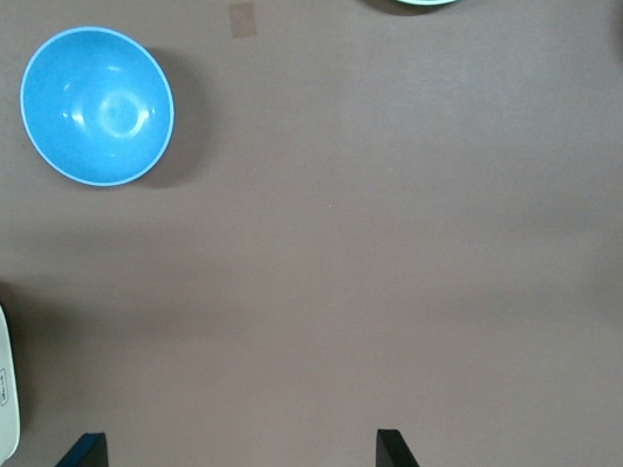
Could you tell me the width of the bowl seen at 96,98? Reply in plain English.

It's about 134 mm across.

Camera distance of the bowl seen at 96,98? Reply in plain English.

Looks like 439 mm.

